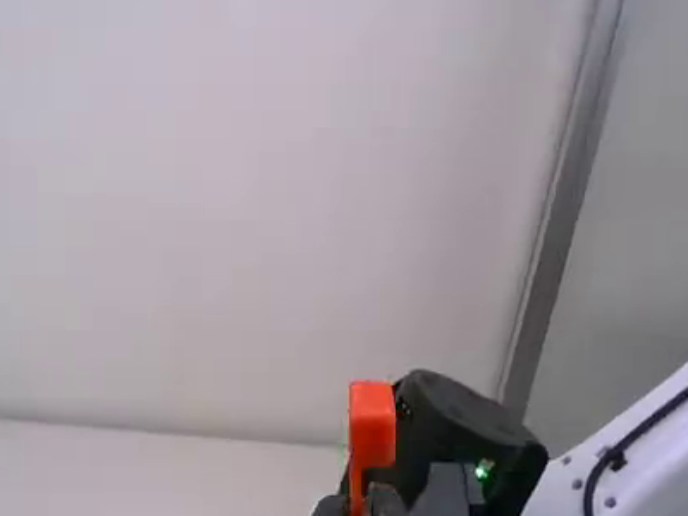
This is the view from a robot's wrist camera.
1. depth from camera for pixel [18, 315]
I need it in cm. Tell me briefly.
The z-distance from the camera to pixel [18, 315] is 89.2 cm.
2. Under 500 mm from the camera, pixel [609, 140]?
nope
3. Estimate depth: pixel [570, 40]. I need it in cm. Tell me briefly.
From the lens, pixel [570, 40] is about 83.2 cm away.
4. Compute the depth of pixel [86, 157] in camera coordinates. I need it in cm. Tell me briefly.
The z-distance from the camera to pixel [86, 157] is 83.2 cm.
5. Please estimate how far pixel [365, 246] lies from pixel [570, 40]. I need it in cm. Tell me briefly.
The 3D distance between pixel [365, 246] and pixel [570, 40] comes to 36.4 cm.
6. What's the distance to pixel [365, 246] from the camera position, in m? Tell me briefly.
The range from the camera to pixel [365, 246] is 0.899 m.
